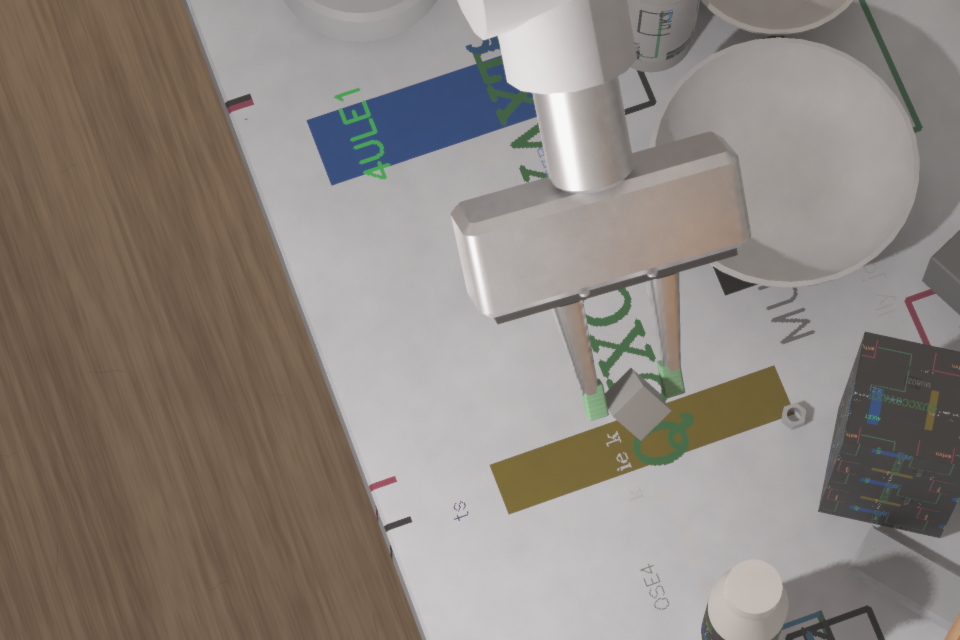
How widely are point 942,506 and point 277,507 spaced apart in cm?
83.2

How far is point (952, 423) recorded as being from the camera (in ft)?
5.83

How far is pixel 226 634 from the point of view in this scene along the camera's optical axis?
2521 millimetres

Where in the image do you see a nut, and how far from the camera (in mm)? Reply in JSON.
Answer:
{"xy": [796, 409], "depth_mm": 1910}

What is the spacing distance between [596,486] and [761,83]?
10.47 inches

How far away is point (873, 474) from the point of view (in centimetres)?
181.2

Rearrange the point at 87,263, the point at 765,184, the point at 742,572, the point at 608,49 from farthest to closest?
the point at 87,263 > the point at 765,184 > the point at 742,572 > the point at 608,49

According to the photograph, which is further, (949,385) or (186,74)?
(186,74)

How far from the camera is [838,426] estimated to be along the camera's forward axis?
1.86 metres

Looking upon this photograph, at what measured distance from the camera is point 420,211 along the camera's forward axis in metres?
1.96

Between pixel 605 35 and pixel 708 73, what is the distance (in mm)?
463

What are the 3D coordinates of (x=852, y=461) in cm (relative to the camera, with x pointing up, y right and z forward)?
(-7.7, 20.2, 179.9)

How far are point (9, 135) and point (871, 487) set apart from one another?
104.9 centimetres

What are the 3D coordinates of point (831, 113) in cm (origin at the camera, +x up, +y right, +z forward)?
(12.2, 20.8, 196.9)

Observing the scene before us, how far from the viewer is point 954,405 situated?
70.12 inches

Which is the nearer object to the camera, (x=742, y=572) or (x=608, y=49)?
(x=608, y=49)

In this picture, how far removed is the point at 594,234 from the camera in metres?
1.55

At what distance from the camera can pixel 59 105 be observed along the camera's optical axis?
8.769 feet

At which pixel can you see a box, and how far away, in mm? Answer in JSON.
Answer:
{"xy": [897, 438], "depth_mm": 1774}
